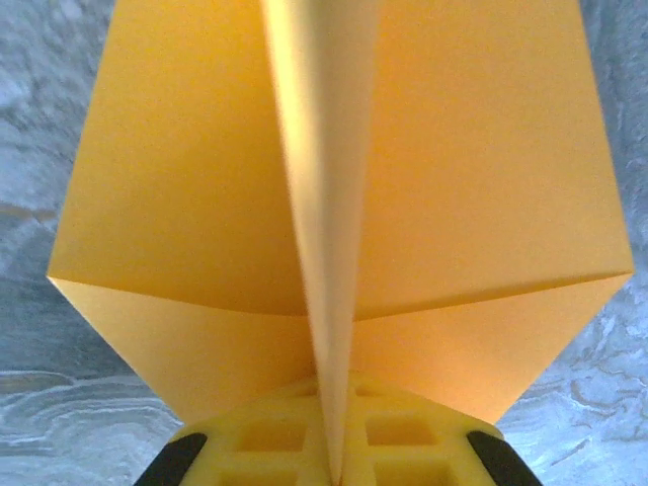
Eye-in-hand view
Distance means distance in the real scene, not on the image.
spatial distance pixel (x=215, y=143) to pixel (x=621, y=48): 0.12 m
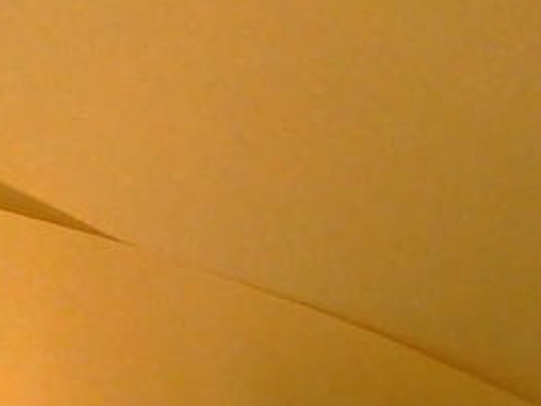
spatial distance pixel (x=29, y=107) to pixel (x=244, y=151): 0.03 m
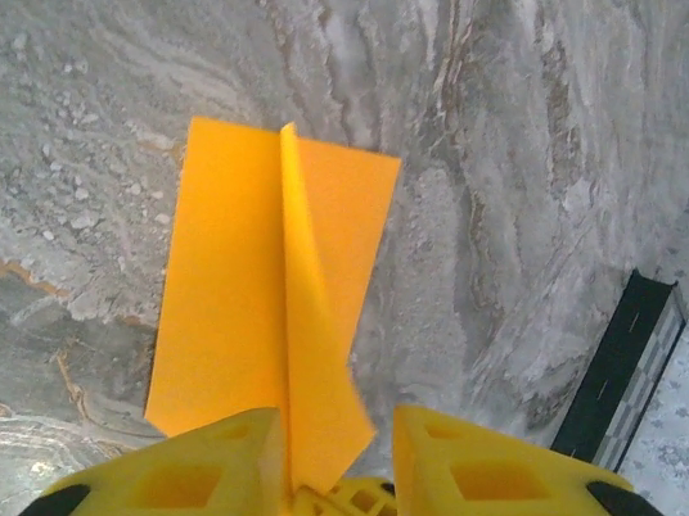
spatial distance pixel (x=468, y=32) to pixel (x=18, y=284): 0.20 m
